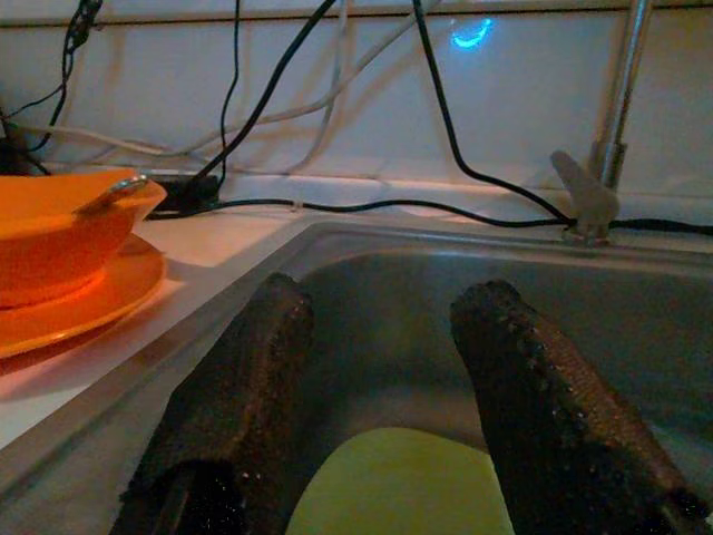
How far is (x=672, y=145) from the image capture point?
41.4 centimetres

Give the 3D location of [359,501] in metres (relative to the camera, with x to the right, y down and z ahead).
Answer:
(0.001, 0.172, 0.319)

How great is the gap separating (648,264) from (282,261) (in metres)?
0.301

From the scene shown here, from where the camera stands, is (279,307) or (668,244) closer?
(279,307)

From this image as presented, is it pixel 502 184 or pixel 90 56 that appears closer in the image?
pixel 502 184

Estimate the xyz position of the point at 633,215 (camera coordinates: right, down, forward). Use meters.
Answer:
(0.271, -0.045, 0.436)

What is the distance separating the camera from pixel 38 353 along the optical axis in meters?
0.224

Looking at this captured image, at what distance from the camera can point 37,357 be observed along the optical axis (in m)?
0.221

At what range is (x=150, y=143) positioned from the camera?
0.529 metres

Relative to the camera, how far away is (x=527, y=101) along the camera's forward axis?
416 mm

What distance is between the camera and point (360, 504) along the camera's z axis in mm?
317

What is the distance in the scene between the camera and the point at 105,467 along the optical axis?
6.12 inches

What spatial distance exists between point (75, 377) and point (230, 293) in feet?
0.348

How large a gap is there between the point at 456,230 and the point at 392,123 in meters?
0.128

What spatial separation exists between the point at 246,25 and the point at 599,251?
39.9 cm

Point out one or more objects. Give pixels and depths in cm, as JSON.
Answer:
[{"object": "metal handle", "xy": [113, 193], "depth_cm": 21.7}, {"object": "green plate", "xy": [401, 480], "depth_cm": 33.8}, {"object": "orange plate", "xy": [78, 299], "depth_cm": 26.6}]

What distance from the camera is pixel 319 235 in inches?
16.40

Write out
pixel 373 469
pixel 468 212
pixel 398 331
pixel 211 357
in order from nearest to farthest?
1. pixel 211 357
2. pixel 373 469
3. pixel 398 331
4. pixel 468 212
